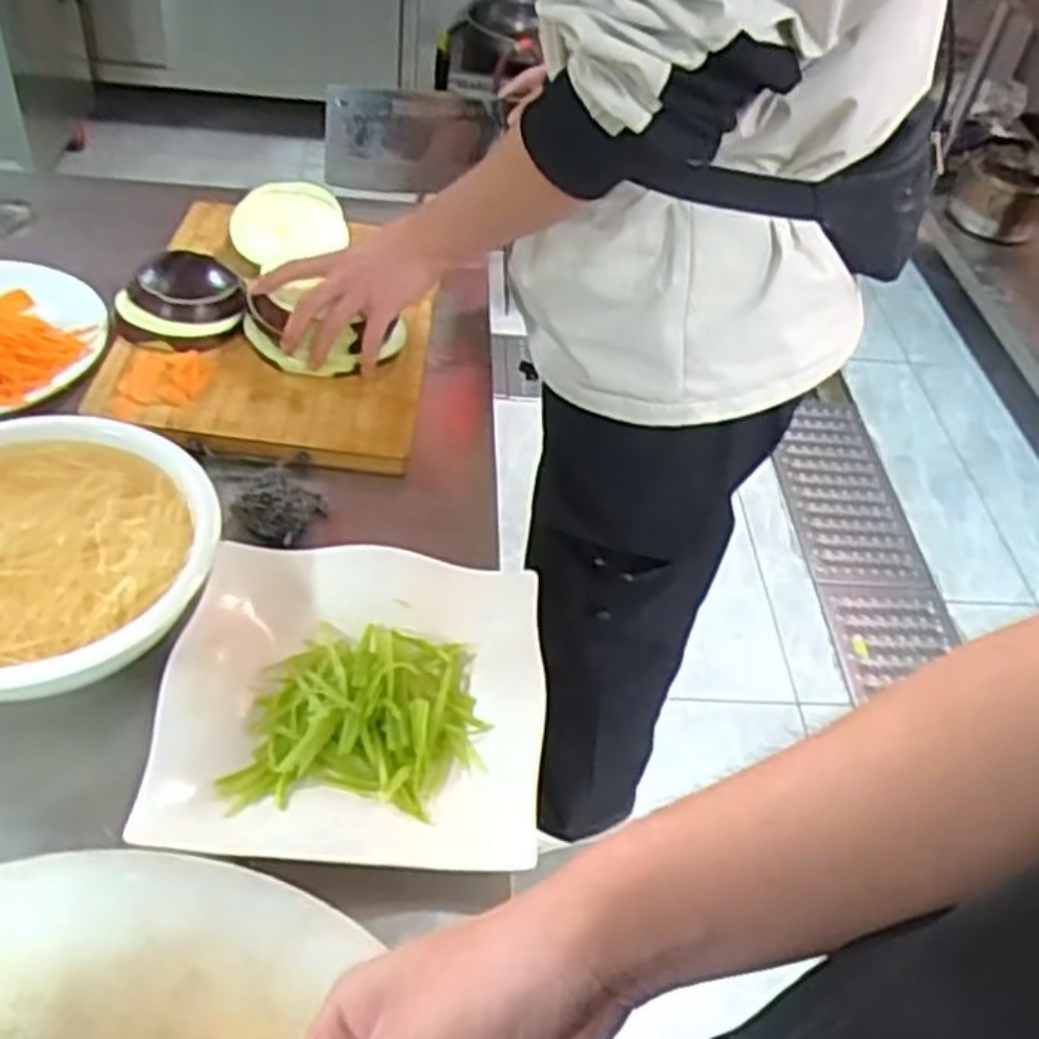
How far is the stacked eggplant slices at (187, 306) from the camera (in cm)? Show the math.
Opposite edges: (114, 300), (245, 300)
Actual size: about 12.2 cm
Size in pixels = 245 - 114 = 131 px
Focal length: about 1000 px
Depth = focal length * actual size / size in pixels = 1000 * 12.2 / 131 = 93.1 cm
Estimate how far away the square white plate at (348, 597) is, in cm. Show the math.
Opposite edges: (156, 707), (545, 707)
Actual size: about 26.1 cm
Size in pixels = 545 - 156 = 389 px
Depth = focal length * actual size / size in pixels = 1000 * 26.1 / 389 = 67.1 cm
